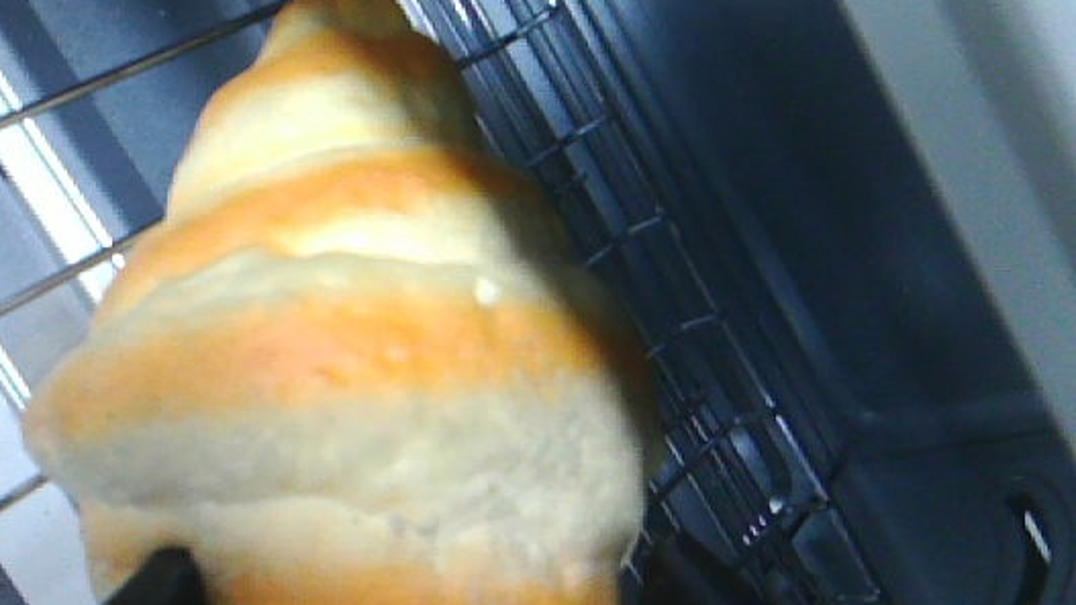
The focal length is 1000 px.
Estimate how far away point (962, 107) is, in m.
0.069
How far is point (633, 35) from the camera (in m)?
0.279
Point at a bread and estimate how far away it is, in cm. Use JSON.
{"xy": [352, 383], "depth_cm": 10.2}
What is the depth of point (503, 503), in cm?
10.6
